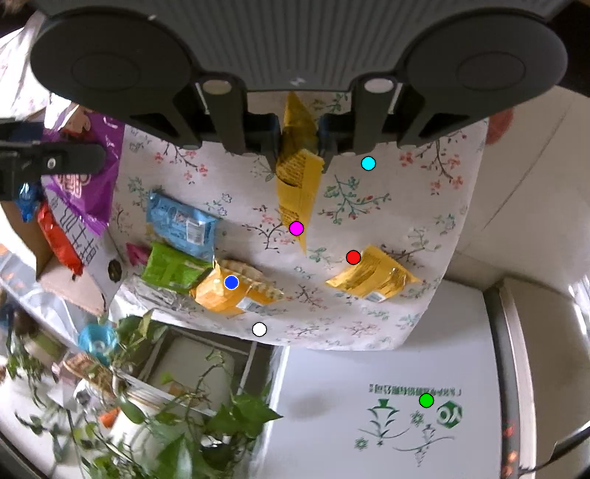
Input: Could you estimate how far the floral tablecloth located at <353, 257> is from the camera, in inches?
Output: 9.8
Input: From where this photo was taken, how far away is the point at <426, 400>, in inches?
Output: 15.4
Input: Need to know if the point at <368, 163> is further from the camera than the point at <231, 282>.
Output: no
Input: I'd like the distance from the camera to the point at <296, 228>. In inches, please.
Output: 5.5
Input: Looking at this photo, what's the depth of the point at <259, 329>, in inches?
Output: 16.4
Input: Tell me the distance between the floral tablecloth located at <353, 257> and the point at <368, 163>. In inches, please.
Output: 3.8
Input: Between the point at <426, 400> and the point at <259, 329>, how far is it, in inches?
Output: 13.1
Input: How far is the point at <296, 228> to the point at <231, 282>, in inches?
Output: 5.2
